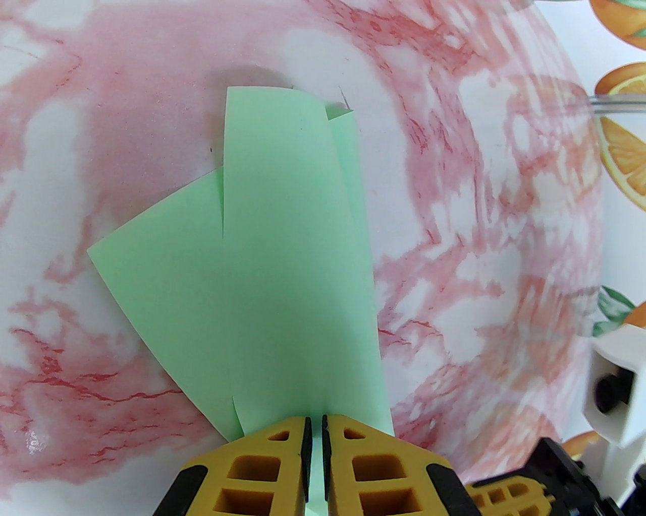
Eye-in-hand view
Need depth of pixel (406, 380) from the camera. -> 11.8 cm
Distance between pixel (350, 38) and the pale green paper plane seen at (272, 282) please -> 8.0 cm
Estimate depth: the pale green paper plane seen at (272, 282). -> 8.0 cm
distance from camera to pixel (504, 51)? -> 15.8 cm
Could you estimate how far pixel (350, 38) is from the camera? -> 9.1 cm
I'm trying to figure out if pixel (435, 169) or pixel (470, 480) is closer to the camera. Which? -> pixel (435, 169)
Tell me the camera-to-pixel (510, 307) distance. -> 16.7 cm
